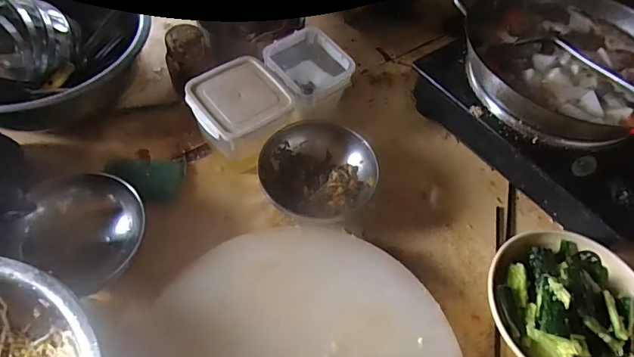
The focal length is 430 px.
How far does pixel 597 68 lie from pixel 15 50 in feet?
2.842

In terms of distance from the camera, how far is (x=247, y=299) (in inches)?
20.77

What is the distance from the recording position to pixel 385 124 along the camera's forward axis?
757 millimetres

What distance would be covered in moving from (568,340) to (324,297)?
0.281m

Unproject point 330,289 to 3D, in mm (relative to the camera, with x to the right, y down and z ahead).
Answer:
(18, 139, 536)

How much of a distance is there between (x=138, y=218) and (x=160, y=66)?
1.194 feet

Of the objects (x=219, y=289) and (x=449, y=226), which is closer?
(x=219, y=289)

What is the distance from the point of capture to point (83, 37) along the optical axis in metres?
0.745

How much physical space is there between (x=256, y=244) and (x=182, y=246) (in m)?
0.118

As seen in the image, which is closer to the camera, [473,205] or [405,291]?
[405,291]

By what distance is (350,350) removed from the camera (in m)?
0.499

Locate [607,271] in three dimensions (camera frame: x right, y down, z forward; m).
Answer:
(0.383, 0.122, 0.562)

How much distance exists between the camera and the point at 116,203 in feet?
1.833

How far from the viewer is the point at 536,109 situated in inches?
23.81

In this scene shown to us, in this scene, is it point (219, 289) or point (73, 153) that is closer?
point (219, 289)

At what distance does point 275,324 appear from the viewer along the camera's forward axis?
511 mm

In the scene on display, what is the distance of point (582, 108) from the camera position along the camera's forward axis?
61.8 cm

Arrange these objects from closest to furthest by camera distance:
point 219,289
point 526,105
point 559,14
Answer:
1. point 219,289
2. point 526,105
3. point 559,14

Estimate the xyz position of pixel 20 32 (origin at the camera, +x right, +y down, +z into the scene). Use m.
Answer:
(-0.447, -0.221, 0.646)

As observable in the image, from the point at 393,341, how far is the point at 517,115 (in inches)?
14.60

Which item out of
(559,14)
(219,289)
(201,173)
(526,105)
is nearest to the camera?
(219,289)

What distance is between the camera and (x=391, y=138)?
2.430 feet

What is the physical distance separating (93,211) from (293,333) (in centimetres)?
30.1
